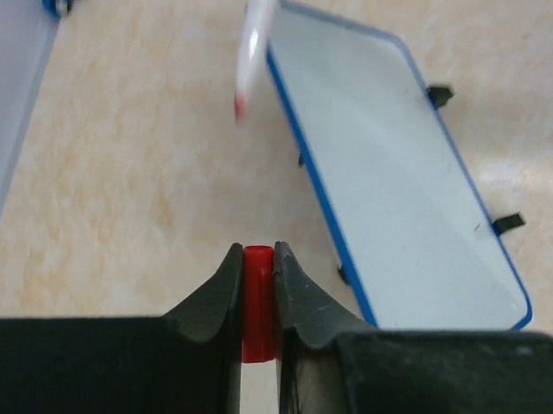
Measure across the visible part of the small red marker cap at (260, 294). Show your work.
Physical span ~ 3.7 cm
Endpoints: (260, 246), (260, 362)
Span in pixels = 362 - 246 = 116 px
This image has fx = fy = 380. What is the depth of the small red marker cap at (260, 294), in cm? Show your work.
Distance from the camera = focal length * physical span / span in pixels = 380 * 3.7 / 116 = 12.1 cm
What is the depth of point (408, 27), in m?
0.431
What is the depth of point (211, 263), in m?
0.442
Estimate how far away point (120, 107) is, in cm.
51.4
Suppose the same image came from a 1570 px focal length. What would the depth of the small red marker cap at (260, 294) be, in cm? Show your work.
Distance from the camera = focal length * physical span / span in pixels = 1570 * 3.7 / 116 = 50.1 cm
